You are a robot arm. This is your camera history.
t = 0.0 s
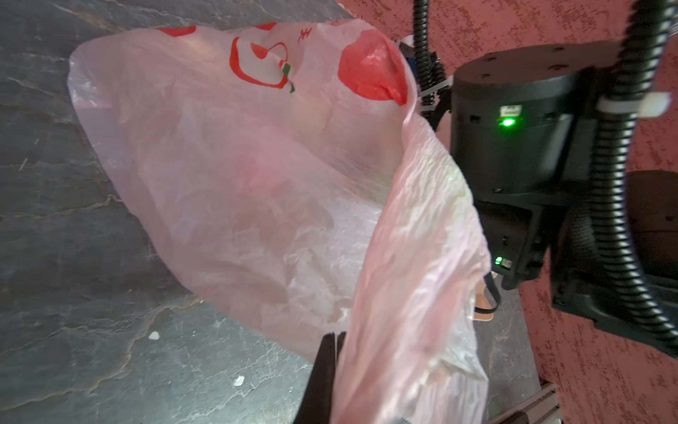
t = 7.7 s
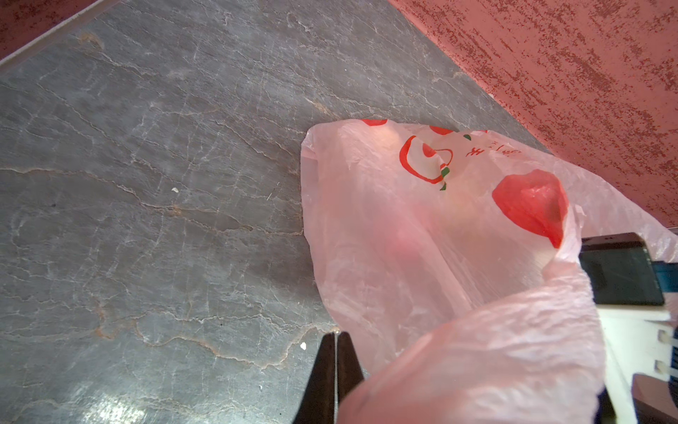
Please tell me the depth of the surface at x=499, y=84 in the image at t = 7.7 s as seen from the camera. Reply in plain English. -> Close to 52.1cm.
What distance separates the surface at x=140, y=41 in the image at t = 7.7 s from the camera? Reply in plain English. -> Somewhere near 25.4cm.
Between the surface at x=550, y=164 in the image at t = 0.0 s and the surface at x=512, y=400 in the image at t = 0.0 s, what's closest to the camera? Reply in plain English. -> The surface at x=550, y=164 in the image at t = 0.0 s sits closer.
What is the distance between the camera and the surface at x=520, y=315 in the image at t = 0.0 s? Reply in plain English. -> It's about 59.9cm away.
